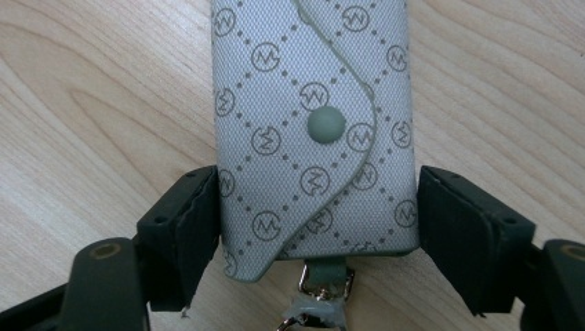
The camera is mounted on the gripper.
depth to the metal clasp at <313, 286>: 0.10 meters
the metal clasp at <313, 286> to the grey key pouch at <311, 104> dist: 0.06 meters
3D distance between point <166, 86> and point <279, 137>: 0.06 meters
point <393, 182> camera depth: 0.09 meters
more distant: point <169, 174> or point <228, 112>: Point <169, 174>
